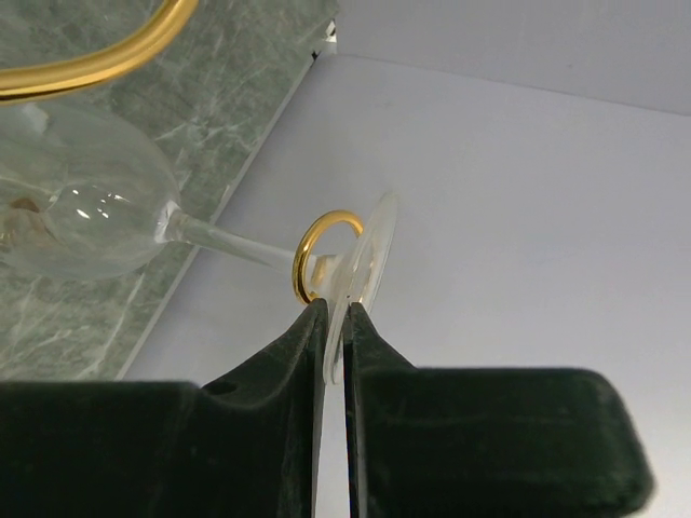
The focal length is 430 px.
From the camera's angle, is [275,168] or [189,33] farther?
[275,168]

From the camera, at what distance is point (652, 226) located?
382mm

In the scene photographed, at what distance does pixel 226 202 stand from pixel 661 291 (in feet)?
1.452

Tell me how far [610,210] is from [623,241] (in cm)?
3.2

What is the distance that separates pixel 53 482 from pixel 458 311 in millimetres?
393

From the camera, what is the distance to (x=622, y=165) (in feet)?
1.342

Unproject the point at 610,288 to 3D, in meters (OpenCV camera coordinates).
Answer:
(0.227, 0.029, 0.373)

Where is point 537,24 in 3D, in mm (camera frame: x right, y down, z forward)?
(177, -223, 405)

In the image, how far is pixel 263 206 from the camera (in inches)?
19.89

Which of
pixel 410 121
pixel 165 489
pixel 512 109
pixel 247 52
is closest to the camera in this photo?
pixel 165 489

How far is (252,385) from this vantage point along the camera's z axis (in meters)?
0.079

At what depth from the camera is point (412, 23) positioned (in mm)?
474

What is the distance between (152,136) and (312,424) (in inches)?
13.61

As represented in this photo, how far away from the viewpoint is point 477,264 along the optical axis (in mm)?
413

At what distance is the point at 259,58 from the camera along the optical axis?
1.450 ft

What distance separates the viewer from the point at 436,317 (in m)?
0.405

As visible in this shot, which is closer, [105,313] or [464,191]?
[105,313]

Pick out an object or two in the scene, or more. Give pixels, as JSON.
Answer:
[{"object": "wine glass", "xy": [92, 216]}]
